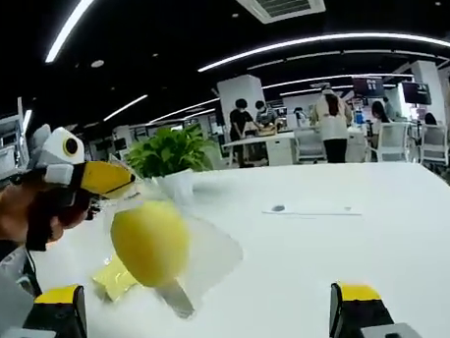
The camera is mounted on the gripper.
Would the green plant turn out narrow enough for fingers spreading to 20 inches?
yes
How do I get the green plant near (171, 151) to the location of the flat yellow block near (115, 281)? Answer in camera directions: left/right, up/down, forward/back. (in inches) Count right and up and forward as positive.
-1.5, -13.3, -16.9
